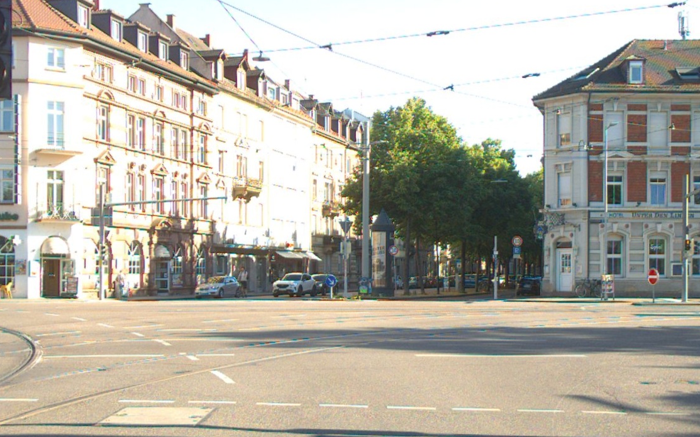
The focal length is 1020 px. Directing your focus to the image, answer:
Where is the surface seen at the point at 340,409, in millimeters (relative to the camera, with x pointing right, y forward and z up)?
(-99, 10364, -1866)

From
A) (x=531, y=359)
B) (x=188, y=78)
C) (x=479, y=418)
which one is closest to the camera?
(x=479, y=418)

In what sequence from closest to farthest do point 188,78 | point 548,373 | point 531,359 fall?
point 548,373 → point 531,359 → point 188,78

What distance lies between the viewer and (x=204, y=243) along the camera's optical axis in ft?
246

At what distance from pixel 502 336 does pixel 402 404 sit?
10.1m

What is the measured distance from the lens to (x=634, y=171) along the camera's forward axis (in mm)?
57715

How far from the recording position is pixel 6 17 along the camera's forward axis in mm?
6196

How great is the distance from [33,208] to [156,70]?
14293 millimetres

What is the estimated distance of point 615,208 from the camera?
5741 cm

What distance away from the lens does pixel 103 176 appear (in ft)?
204

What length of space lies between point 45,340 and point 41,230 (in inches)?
1571

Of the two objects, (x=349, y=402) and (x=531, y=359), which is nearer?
(x=349, y=402)

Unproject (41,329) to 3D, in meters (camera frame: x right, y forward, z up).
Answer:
(-6.84, 22.57, -2.37)

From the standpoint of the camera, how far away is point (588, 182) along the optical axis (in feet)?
189

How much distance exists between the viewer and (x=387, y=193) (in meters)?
68.7

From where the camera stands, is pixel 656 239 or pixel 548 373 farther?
pixel 656 239

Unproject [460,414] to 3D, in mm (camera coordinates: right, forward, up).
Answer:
(1131, 10262, -1908)

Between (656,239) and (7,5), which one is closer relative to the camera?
(7,5)

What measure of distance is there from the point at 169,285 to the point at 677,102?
3473cm

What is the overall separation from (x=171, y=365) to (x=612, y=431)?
727 centimetres

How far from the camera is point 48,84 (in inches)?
2296

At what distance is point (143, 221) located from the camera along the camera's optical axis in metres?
66.8

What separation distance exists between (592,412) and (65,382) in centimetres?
629
